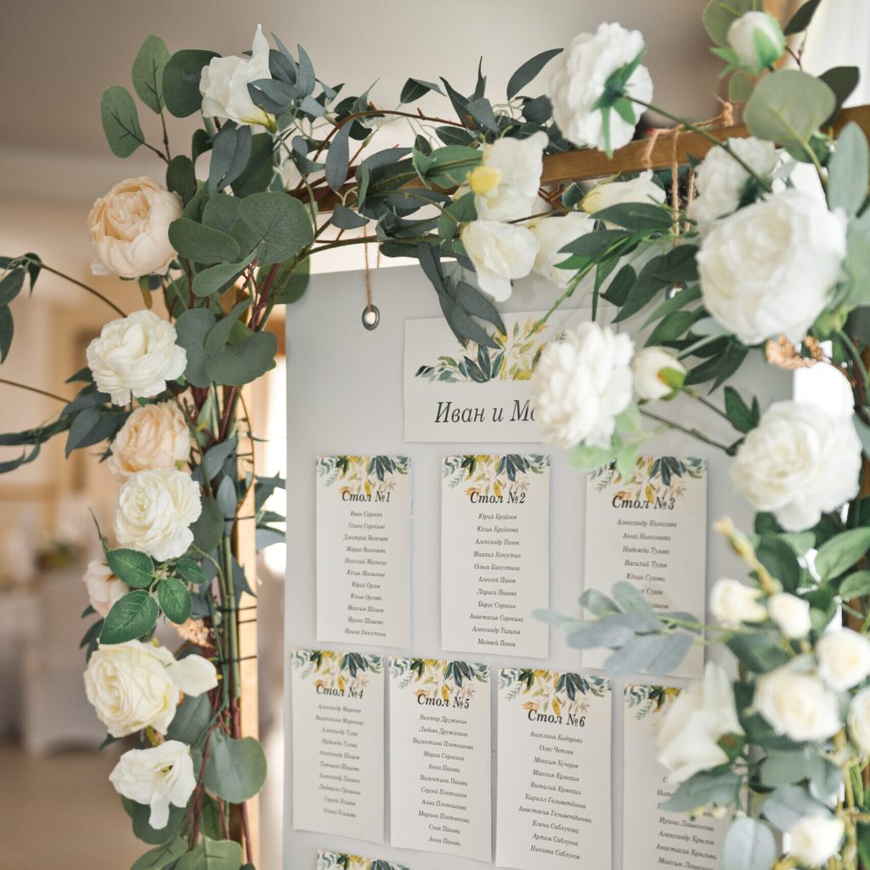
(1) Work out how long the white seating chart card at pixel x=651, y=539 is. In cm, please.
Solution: Approximately 20.2 cm.
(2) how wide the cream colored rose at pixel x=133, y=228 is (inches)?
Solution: The cream colored rose at pixel x=133, y=228: about 3.6 in.
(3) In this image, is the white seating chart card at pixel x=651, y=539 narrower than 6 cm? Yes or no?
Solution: No.
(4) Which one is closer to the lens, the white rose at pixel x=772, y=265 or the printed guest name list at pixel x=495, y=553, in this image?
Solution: The white rose is nearer.
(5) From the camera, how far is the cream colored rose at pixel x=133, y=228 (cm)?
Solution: It's about 132.7 cm away.
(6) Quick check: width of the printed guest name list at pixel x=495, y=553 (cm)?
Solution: 10.2 cm
